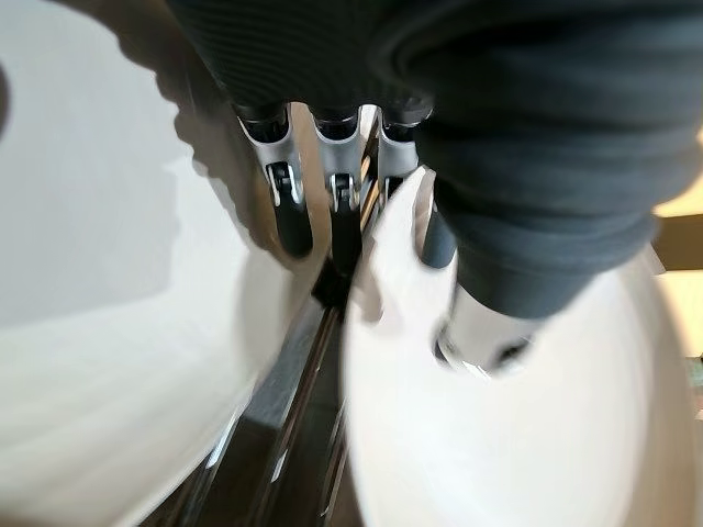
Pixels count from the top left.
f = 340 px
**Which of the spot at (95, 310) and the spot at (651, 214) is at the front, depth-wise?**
the spot at (651, 214)

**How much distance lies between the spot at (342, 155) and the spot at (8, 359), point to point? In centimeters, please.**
11.9 cm

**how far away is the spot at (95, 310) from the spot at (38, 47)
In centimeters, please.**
7.5 cm

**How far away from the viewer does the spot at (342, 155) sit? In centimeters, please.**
12.9 cm

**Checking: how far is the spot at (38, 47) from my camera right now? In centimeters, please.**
9.2 cm

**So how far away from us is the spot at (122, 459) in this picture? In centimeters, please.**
10.8 cm

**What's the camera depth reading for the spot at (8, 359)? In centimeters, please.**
9.4 cm

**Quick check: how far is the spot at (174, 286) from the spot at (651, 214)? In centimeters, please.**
13.9 cm

